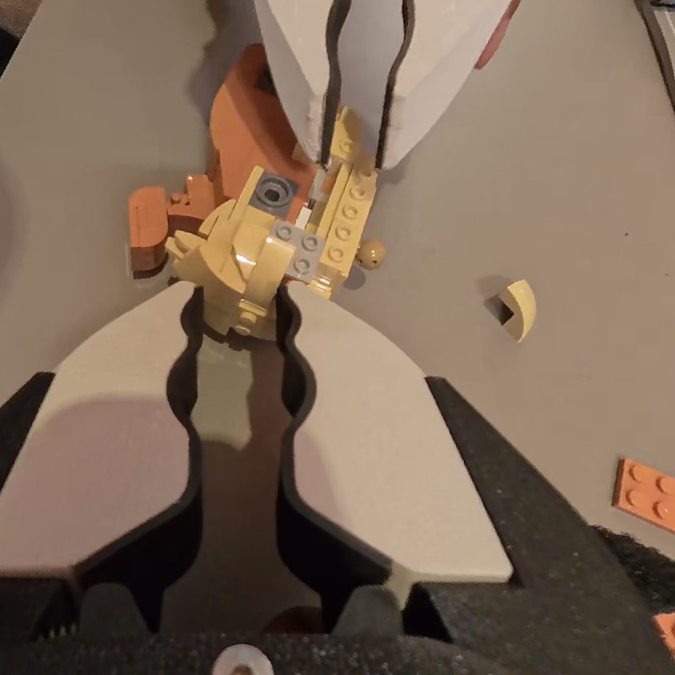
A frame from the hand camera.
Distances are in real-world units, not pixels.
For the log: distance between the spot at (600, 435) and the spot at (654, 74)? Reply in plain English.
Straight line: 19.0 cm.
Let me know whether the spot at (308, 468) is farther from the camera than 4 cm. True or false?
true
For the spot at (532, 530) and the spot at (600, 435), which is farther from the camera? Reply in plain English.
Farther: the spot at (600, 435)
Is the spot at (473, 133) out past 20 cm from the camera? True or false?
true
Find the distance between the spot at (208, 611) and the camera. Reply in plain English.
14.2 cm or so.
